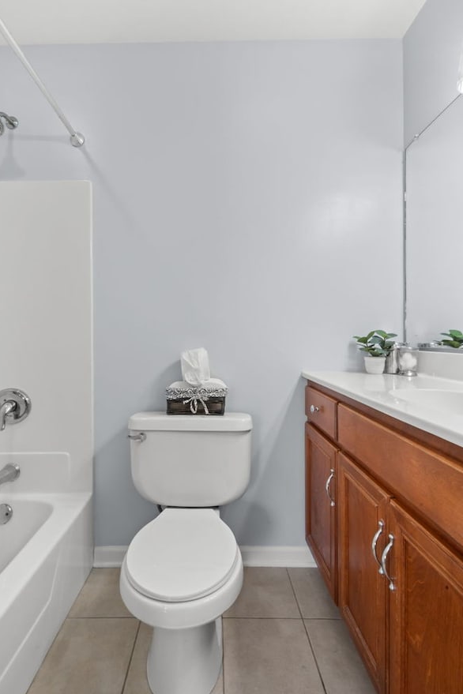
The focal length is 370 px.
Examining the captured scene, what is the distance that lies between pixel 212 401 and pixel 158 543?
0.56 m

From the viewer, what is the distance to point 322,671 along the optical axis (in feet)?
3.72

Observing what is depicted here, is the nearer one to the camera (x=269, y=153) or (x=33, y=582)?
(x=33, y=582)

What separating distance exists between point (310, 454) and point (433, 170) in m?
1.27

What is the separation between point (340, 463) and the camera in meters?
1.20

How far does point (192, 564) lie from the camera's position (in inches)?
39.4

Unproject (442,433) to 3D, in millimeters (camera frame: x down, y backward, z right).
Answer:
(157, -659, 382)

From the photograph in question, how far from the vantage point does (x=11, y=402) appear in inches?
63.0

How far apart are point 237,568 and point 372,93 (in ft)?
6.54

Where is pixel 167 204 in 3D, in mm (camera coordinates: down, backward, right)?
(-643, -1684, -291)

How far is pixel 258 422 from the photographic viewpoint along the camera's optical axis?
5.51 feet

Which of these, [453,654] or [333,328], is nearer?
[453,654]

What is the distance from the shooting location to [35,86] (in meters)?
1.70

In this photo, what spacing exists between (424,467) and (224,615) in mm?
1069

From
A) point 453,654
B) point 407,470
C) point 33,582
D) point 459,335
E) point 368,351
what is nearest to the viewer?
point 453,654

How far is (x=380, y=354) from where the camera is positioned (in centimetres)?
159

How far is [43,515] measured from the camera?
5.10 feet

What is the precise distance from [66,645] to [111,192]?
177cm

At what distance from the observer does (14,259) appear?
1629 mm

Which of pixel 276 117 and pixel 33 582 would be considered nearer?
pixel 33 582

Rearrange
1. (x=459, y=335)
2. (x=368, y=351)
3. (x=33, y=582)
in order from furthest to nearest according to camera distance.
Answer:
(x=368, y=351) > (x=459, y=335) > (x=33, y=582)

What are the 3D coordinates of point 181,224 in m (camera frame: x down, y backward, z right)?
(-0.55, -1.68, -0.23)

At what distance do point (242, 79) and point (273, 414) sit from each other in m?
1.53
